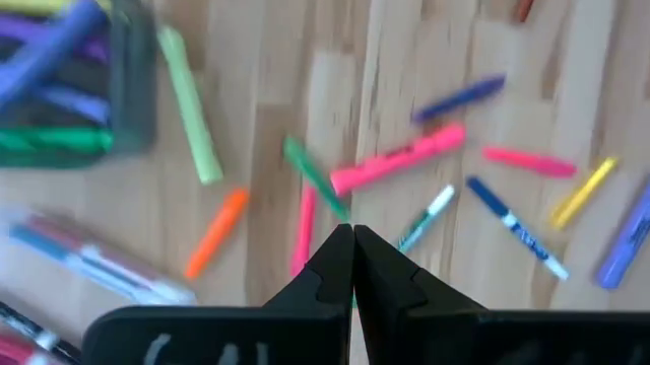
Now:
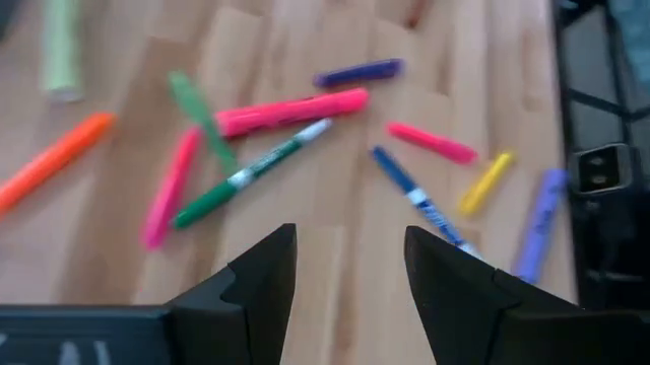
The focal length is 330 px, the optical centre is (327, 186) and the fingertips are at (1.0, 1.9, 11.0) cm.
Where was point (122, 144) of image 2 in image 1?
[260, 212]
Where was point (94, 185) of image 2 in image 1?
[248, 246]
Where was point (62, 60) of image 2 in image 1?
[204, 156]
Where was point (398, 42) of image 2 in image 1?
[501, 44]
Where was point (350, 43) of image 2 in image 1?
[447, 59]
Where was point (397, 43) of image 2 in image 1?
[499, 46]
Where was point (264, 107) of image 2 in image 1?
[368, 166]
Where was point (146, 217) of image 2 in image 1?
[287, 267]
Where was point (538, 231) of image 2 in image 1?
[629, 241]
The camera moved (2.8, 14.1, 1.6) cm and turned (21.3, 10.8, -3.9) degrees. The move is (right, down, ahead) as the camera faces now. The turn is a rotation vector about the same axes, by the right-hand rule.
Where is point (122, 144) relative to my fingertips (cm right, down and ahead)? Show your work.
In image 1: (260, 212)
Lens distortion: small
Corrected for the turn = (260, 212) rotated by (-21.3, -10.8, 3.9) degrees = (173, 344)
Disparity in y = 344 - 144 = 200 px
Pixels from centre = 344 - 186 = 158 px
Depth = (focal length * move down - pixels from centre * move ahead) / disparity = (330 * 14.1 - 158 * 1.6) / 200 = (4653 - 252.8) / 200 = 4400.2 / 200 = 22.0 cm
Right of the camera = (x - centre x) * depth / focal length = (122 - 327) * 22.0 / 330 = -13.7 cm
Down from the camera = (y - centre y) * depth / focal length = (144 - 186) * 22.0 / 330 = -2.8 cm
Offset = (right, down, depth) - fingertips = (-13.7, -2.8, 22.0) - (1.0, 1.9, 11.0) = (-14.7, -4.7, 11.0) cm
Would closing now pinch that exact spot? no
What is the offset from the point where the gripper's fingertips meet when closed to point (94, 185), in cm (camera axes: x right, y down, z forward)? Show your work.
In image 1: (248, 246)
Lens distortion: small
Corrected for the turn = (248, 246) rotated by (-21.3, -10.8, 3.9) degrees = (149, 390)
Disparity in y = 390 - 185 = 205 px
Pixels from centre = 390 - 186 = 204 px
Depth = (focal length * move down - pixels from centre * move ahead) / disparity = (330 * 14.1 - 204 * 1.6) / 205 = (4653 - 326.4) / 205 = 4326.6 / 205 = 21.1 cm
Right of the camera ~ -15.1 cm
Down from the camera ~ -0.1 cm
Offset = (right, down, depth) - fingertips = (-15.1, -0.1, 21.1) - (1.0, 1.9, 11.0) = (-16.1, -2.0, 10.1) cm
Would closing now pinch that exact spot? no
